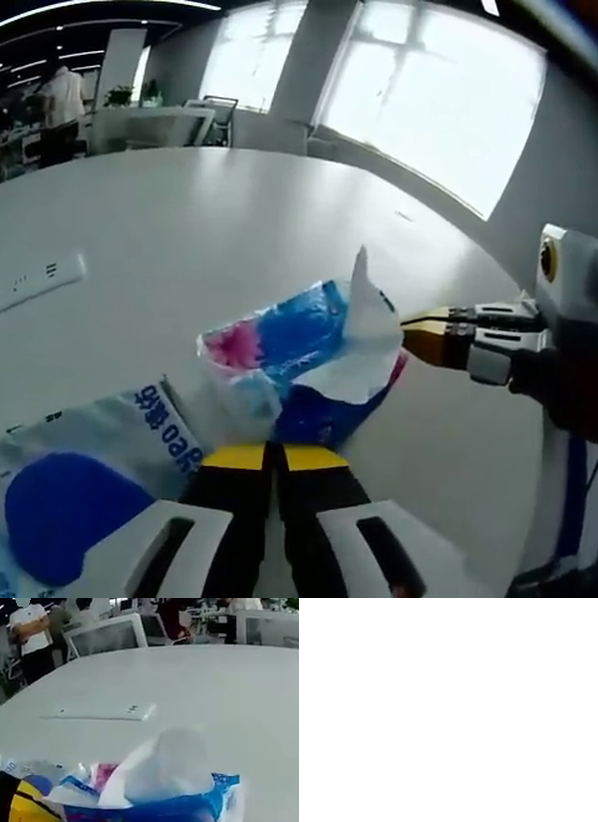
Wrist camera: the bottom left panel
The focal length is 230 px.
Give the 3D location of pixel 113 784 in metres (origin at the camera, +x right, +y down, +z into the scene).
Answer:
(-0.024, 0.045, 0.137)

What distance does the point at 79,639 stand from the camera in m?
1.185

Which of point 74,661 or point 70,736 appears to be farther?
point 74,661

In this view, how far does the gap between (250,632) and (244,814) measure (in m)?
0.828

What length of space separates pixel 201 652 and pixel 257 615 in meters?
0.285

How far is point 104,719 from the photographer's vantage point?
17.40 inches

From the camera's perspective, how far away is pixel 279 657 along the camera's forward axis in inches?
25.43

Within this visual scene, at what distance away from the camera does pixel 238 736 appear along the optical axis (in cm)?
30.6

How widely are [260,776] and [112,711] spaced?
316 millimetres

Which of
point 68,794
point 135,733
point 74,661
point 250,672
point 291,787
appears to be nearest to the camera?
point 68,794

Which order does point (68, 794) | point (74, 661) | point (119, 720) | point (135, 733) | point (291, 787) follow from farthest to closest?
point (74, 661) → point (119, 720) → point (135, 733) → point (291, 787) → point (68, 794)

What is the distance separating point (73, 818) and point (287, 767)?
242 millimetres

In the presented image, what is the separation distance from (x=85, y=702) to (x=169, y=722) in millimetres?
257

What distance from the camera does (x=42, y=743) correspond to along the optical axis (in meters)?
0.414

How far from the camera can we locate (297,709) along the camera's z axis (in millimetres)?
343

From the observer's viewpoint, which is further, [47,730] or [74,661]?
[74,661]

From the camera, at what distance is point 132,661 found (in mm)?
811

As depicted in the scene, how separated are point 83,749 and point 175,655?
1.747 feet

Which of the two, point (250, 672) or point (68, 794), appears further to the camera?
point (250, 672)

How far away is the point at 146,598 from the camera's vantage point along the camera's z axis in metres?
3.488

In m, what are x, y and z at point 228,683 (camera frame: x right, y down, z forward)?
(0.174, -0.062, 0.485)

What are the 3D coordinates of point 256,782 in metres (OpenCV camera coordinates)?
(0.119, 0.081, 0.222)

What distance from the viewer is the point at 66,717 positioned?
1.604 feet
